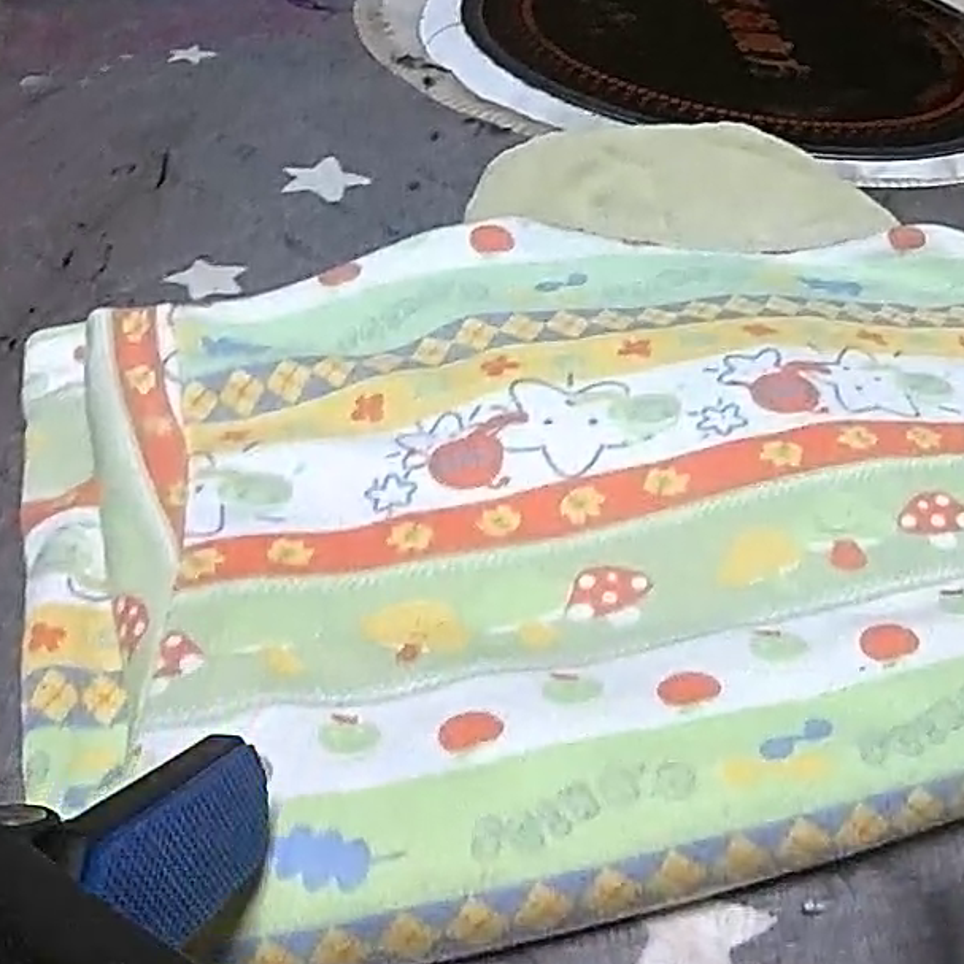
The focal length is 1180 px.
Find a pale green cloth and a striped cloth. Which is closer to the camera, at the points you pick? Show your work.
Pale green cloth: pixel (666, 189), depth ≈ 30.7 cm
Striped cloth: pixel (674, 539), depth ≈ 21.1 cm
Compare the depths: 21.1 < 30.7
Closer: striped cloth
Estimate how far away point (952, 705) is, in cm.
18.6
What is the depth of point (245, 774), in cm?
13.9
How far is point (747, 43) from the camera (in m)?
0.455
